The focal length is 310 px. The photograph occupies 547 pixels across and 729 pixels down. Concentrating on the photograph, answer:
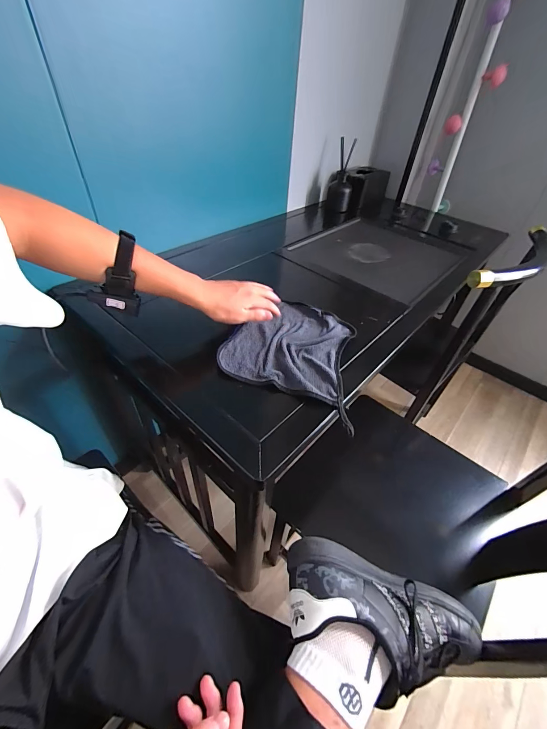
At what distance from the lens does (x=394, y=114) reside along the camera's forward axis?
111.5 cm

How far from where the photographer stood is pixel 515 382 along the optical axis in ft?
4.747

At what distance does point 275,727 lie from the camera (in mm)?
282

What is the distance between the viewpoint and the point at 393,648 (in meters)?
0.327

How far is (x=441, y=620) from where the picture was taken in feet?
1.265

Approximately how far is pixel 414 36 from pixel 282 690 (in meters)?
1.487

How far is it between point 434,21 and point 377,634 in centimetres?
141.8

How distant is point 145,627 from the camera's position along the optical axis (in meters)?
0.326

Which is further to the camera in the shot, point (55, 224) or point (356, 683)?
point (55, 224)

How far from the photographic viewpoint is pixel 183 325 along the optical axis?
1.956 feet

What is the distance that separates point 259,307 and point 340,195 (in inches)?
27.60

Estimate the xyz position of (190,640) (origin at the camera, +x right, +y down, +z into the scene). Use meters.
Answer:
(-0.089, 0.293, 0.329)

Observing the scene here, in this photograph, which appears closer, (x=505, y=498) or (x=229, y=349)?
(x=229, y=349)

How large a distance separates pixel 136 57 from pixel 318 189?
599mm

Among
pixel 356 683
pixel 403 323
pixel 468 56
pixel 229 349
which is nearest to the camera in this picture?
pixel 356 683

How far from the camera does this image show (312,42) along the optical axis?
910mm

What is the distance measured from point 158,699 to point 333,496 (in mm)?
580

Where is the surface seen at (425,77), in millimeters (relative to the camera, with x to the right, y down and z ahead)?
(495, -936, 1011)

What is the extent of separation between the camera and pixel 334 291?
2.382 feet

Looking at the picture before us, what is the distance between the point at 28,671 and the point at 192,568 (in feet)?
0.568

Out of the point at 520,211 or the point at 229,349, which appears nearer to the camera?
the point at 229,349

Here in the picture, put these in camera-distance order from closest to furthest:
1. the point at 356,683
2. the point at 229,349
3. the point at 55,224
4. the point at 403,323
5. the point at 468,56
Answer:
the point at 356,683 < the point at 55,224 < the point at 229,349 < the point at 403,323 < the point at 468,56

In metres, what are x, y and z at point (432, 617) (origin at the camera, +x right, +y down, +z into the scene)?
(0.197, 0.312, 0.383)
